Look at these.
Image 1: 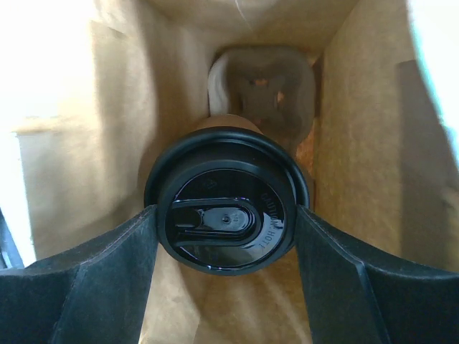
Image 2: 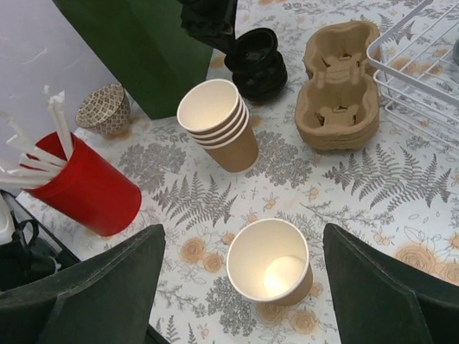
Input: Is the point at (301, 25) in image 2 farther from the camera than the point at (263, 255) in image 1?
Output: yes
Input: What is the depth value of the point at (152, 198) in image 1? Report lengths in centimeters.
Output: about 14.1 centimetres
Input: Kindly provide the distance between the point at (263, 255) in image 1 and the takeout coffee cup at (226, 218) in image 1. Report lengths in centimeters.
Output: about 2.6 centimetres
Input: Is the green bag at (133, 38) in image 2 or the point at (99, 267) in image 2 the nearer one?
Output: the point at (99, 267) in image 2
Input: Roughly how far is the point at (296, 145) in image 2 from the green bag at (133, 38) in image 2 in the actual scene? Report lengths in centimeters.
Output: about 29.7 centimetres
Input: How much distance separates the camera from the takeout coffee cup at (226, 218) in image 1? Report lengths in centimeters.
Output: about 13.1 centimetres
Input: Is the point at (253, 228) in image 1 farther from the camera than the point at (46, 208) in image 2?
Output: no
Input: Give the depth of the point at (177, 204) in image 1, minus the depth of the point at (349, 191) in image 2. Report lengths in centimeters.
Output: -31.6 centimetres
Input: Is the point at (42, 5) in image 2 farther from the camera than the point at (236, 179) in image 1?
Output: yes
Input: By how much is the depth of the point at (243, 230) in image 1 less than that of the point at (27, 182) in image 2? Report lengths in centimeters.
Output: 31.4 centimetres
